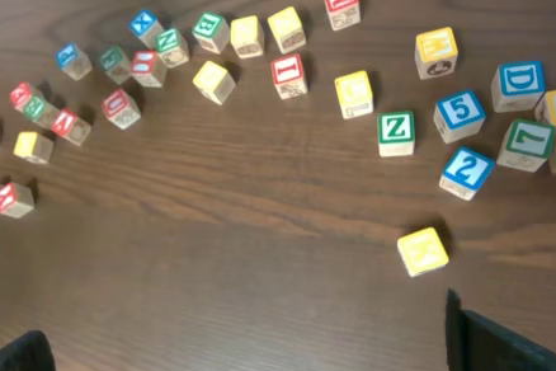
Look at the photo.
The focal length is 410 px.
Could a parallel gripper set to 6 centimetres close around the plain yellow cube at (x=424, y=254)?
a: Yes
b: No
a
